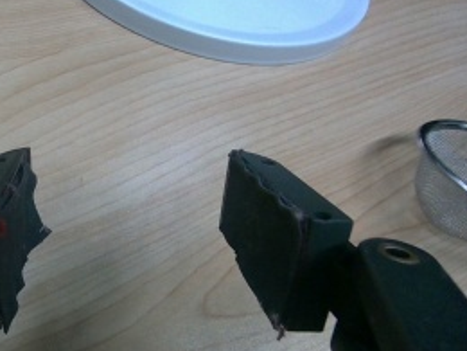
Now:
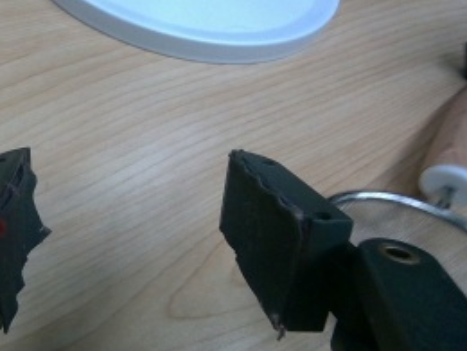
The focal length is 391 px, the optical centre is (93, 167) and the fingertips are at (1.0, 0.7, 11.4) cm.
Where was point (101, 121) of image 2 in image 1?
[133, 119]
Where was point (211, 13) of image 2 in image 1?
[240, 13]
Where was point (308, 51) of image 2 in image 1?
[337, 53]
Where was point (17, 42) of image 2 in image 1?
[49, 39]
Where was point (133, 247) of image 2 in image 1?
[167, 244]
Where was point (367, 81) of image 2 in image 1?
[397, 85]
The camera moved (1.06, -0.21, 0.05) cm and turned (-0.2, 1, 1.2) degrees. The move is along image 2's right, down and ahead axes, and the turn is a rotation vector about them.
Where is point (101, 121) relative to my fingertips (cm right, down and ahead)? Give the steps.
Same point in image 1: (133, 119)
Lens distortion: small
With the camera's turn undone = (133, 119) rotated by (0.2, -1, -1.2) degrees = (125, 117)
Disparity in x = 125 - 101 = 24 px
Pixels from centre = 125 - 93 = 32 px
Depth = (focal length * move right - pixels from centre * move ahead) / disparity = (391 * 1.06 - 32 * 0.05) / 24 = (414.46 - 1.6) / 24 = 412.86 / 24 = 17.2 cm
Right of the camera = (x - centre x) * depth / focal length = (101 - 93) * 17.2 / 391 = 0.4 cm
Down from the camera = (y - centre y) * depth / focal length = (121 - 167) * 17.2 / 391 = -2.0 cm
From the fingertips = (right, down, depth) - fingertips = (0.4, -2.0, 17.2) - (1.0, 0.7, 11.4) = (-0.6, -2.7, 5.8) cm
Would closing now pinch that exact spot? no
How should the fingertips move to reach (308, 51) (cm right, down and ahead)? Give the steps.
Same point in image 1: (337, 53)
Lens distortion: small, but the shift is too small to rely on once the turn is undone
Depth ~ 22.5 cm
Right of the camera = (x - centre x) * depth / focal length = (308 - 93) * 22.5 / 391 = 12.4 cm
Down from the camera = (y - centre y) * depth / focal length = (51 - 167) * 22.5 / 391 = -6.7 cm
From the fingertips = (right, down, depth) - fingertips = (12.4, -6.7, 22.5) - (1.0, 0.7, 11.4) = (11.4, -7.4, 11.1) cm
Would closing now pinch that exact spot? no
